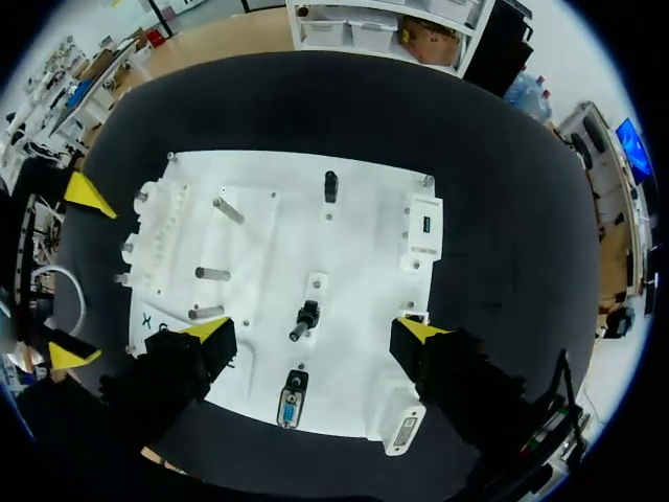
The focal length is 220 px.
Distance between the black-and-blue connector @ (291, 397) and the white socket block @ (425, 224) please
0.155 m
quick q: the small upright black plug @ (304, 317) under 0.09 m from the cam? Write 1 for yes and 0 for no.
0
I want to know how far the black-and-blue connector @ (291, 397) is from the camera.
0.118 m
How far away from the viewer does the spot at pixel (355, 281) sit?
0.169 m
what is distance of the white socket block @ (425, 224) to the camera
0.153 m
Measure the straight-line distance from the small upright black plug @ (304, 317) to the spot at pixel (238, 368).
0.087 m
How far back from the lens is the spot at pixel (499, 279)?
0.164 m
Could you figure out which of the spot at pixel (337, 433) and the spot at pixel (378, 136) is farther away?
The spot at pixel (378, 136)
